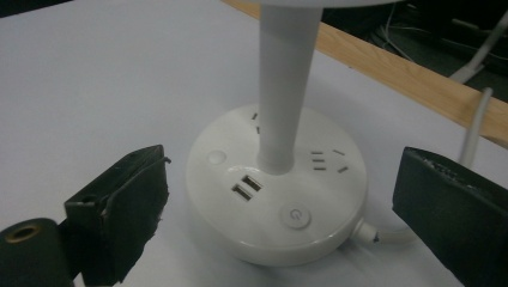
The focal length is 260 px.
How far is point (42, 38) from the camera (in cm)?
32.6
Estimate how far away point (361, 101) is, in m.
0.249
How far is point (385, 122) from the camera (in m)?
0.231
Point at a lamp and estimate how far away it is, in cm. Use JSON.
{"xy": [277, 176], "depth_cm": 15.9}
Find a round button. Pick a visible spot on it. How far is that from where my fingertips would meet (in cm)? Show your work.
Where the fingertips would meet: pixel (274, 158), depth ≈ 11.2 cm
Round button: pixel (295, 214), depth ≈ 14.3 cm
Forward = object depth - fingertip depth = 14.3 - 11.2 = 3.1 cm
Right of the fingertips ≈ 1.4 cm
Down from the fingertips ≈ 3.3 cm
Total distance = sqrt(forward^2 + right^2 + down^2) = sqrt(3.1^2 + 1.4^2 + 3.3^2) = 4.7 cm
